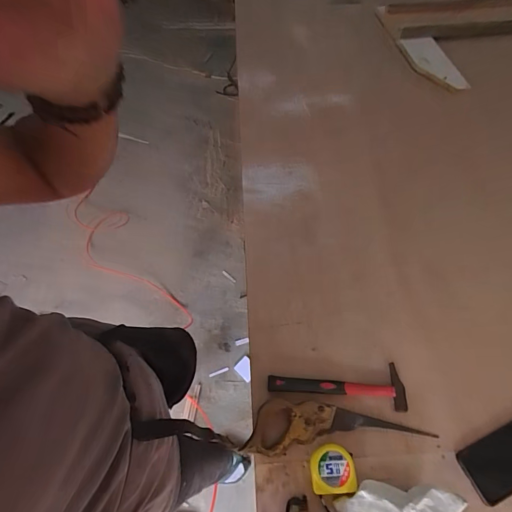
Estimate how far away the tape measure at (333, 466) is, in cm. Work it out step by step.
Endpoints: (333, 443), (333, 495)
Real size ≈ 8.1 cm
Size in pixels = 495 − 443 = 52 px
Focal length ≈ 340 px
Depth = focal length × real size / size in pixels = 340 × 8.1 / 52 = 53.0 cm
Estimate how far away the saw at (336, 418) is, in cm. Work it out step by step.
Endpoints: (255, 436), (438, 436)
Real size ≈ 30.5 cm
Size in pixels = 438 − 255 = 183 px
Depth = focal length × real size / size in pixels = 340 × 30.5 / 183 = 56.7 cm
